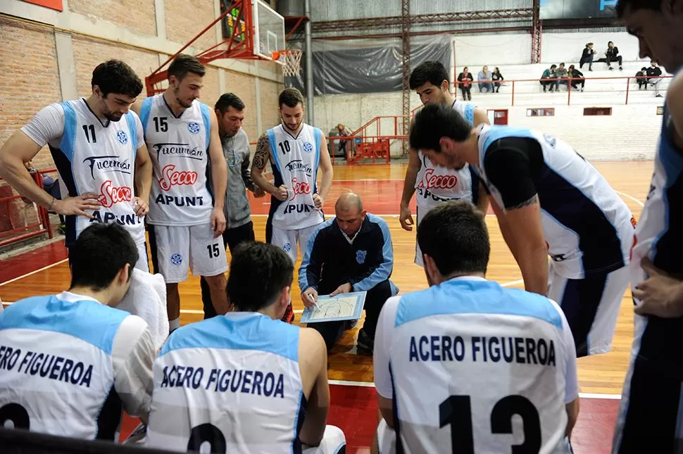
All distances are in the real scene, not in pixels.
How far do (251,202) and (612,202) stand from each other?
31.4 ft

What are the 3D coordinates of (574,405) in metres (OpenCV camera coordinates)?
(0.79, 0.60, 1.68)

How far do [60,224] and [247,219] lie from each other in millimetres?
5742

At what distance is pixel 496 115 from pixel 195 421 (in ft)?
67.1

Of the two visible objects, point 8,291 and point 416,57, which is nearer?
point 8,291

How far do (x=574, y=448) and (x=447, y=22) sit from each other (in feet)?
71.5

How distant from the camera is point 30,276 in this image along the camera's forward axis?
20.3ft

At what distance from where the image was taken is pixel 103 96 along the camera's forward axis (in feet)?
10.0

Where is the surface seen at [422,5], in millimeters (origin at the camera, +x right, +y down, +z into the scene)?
(3489, -9600, 21562)

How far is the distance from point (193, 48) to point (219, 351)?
48.7 feet

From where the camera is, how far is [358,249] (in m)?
3.89

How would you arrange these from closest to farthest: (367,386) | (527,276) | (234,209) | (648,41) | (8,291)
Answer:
1. (648,41)
2. (527,276)
3. (367,386)
4. (234,209)
5. (8,291)

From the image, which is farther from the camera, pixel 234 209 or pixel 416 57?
pixel 416 57

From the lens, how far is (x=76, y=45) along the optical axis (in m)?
9.89

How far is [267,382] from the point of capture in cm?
156

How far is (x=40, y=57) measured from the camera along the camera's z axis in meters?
8.98

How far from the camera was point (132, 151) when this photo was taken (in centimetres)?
338

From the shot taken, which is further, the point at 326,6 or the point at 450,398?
the point at 326,6

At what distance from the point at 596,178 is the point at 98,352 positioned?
7.39 feet

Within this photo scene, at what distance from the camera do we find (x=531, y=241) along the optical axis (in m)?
2.15

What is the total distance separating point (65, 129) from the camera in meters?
3.09

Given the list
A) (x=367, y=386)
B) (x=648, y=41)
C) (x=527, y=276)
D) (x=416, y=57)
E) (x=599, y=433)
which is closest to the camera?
(x=648, y=41)

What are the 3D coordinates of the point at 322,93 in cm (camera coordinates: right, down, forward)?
(-82, -586, 2194)
